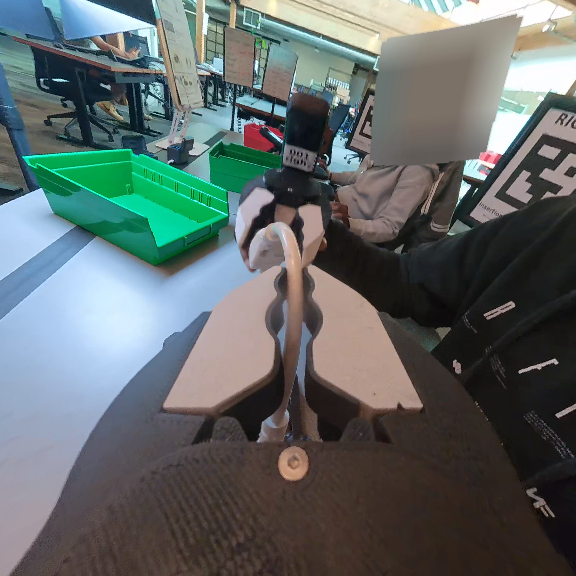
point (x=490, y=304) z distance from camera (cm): 34
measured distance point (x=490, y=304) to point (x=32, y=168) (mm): 773
